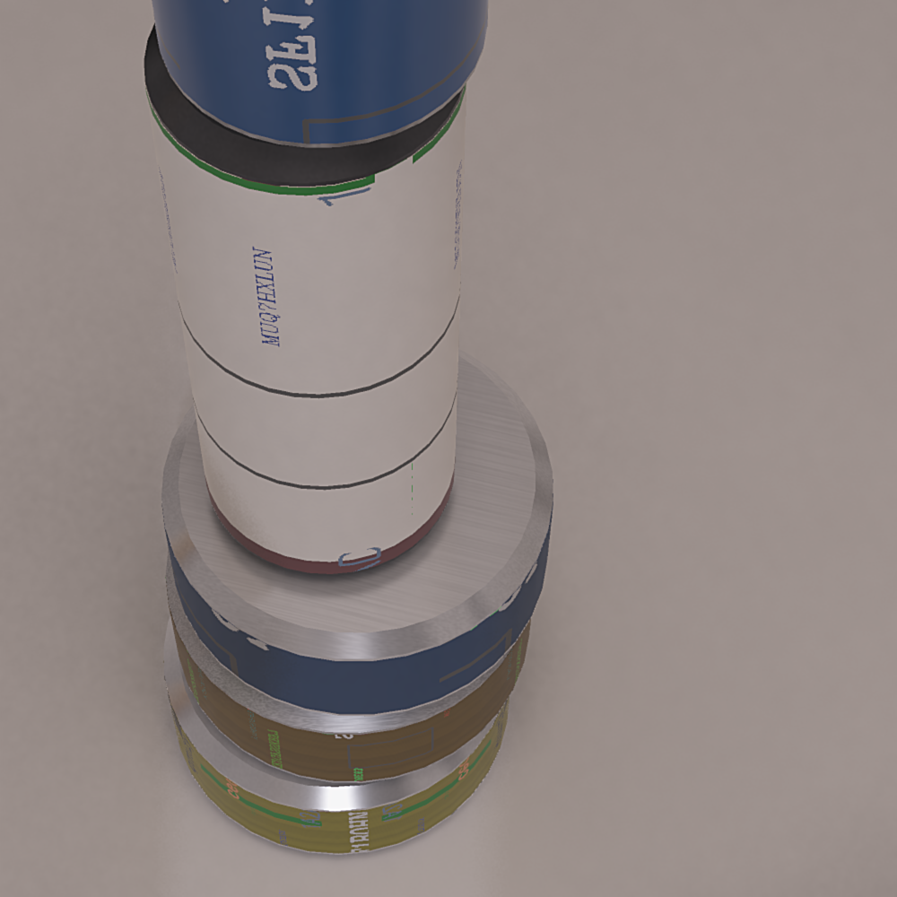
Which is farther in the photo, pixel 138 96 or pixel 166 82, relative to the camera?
pixel 138 96

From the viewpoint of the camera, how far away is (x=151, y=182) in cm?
64.0

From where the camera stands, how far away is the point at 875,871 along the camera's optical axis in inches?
20.69

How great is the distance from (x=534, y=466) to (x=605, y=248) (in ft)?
0.59

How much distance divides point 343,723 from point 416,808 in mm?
49

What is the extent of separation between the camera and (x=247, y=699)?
0.47 metres

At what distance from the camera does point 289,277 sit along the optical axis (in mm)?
358

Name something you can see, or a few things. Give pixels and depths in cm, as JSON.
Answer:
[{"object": "can", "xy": [317, 327], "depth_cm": 37.0}]

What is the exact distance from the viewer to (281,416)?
395mm

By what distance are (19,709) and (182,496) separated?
0.12 metres

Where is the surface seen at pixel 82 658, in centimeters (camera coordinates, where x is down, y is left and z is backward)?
(5.4, 9.5, -55.4)

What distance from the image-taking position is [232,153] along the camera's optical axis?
338mm

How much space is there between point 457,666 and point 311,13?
18.8 cm

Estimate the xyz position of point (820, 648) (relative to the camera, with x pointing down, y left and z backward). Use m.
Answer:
(0.052, -0.097, -0.559)

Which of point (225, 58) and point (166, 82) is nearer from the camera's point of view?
point (225, 58)

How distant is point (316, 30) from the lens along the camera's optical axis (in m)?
0.31

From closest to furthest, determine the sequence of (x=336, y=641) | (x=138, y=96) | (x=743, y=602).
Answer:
(x=336, y=641) < (x=743, y=602) < (x=138, y=96)

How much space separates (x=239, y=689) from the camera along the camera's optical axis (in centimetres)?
47.5
